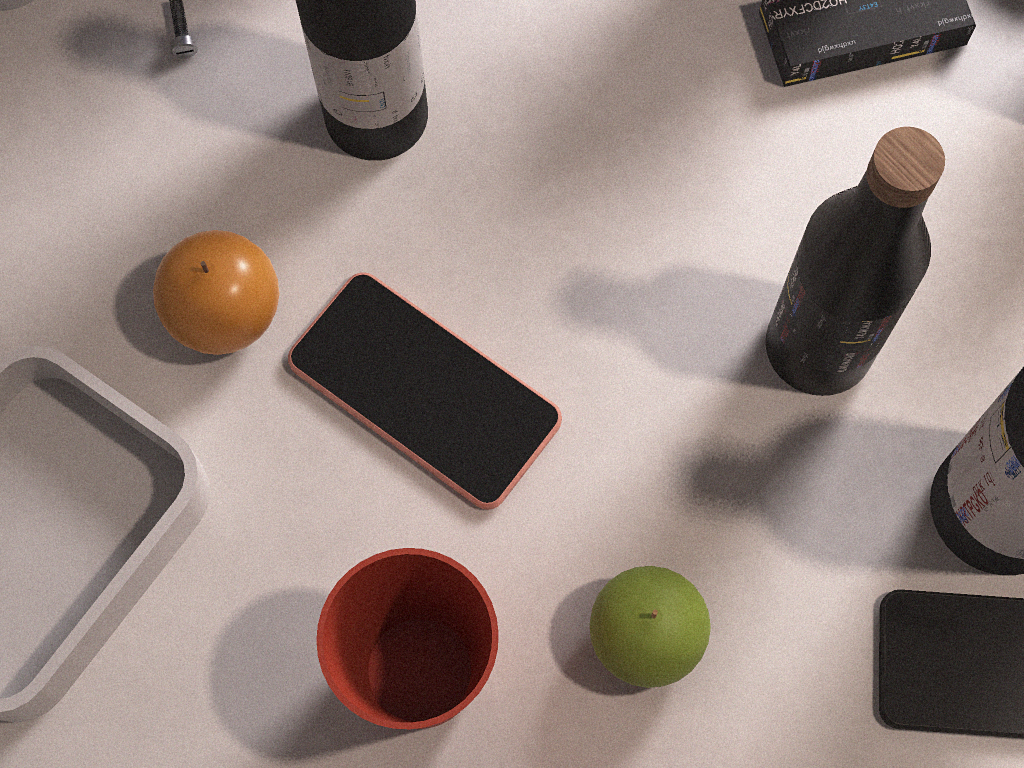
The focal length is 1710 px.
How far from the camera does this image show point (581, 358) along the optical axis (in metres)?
0.940

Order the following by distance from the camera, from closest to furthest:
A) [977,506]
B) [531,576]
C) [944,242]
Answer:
[977,506] < [531,576] < [944,242]

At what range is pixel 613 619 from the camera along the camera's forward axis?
843 millimetres

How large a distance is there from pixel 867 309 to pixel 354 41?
11.18 inches

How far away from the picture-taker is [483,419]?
92.0cm

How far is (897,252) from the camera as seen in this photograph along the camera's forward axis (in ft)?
2.540

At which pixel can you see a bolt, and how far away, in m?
(182, 36), 0.988 m

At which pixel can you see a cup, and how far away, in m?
(407, 638), 0.887 m

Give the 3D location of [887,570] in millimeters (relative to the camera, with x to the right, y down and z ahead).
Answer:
(198, 98, 901)

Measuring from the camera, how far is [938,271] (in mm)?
955

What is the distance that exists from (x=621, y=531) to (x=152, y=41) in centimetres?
39.9

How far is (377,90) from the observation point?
901mm

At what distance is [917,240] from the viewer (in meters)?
0.779

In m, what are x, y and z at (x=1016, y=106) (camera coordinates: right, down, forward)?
(0.291, -0.160, 0.987)

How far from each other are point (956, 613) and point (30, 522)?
488mm

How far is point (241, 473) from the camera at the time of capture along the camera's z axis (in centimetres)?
92.0

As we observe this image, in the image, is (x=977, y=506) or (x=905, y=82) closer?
(x=977, y=506)

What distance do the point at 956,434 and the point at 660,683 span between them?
219mm

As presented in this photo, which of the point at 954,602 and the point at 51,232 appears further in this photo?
the point at 51,232
